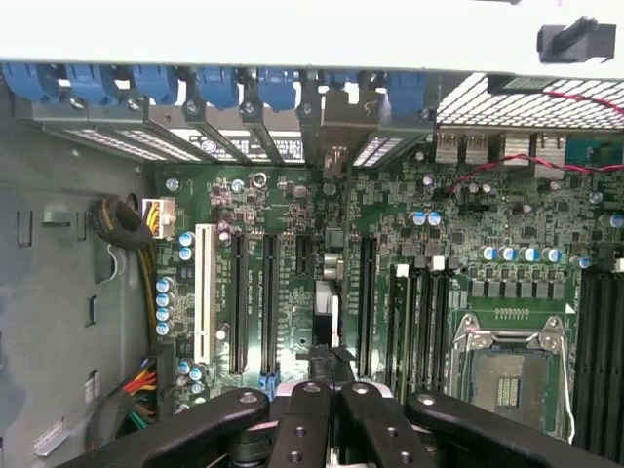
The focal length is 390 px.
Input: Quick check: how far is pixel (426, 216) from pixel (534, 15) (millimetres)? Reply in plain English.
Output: Going straight from pixel (426, 216) to pixel (534, 15) covers 156 mm.
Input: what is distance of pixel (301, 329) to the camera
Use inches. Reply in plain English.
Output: In this image, the depth of pixel (301, 329) is roughly 9.8 in.
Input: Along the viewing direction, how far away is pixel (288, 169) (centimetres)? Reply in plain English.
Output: Seen from the camera, pixel (288, 169) lies at a depth of 24.5 cm.
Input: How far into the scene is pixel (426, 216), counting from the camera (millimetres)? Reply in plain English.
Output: From the viewpoint of this photo, pixel (426, 216) is 243 mm away.
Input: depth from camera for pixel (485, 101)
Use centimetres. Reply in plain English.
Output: The range from the camera to pixel (485, 101) is 16.5 cm.
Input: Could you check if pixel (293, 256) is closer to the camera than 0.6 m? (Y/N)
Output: Y
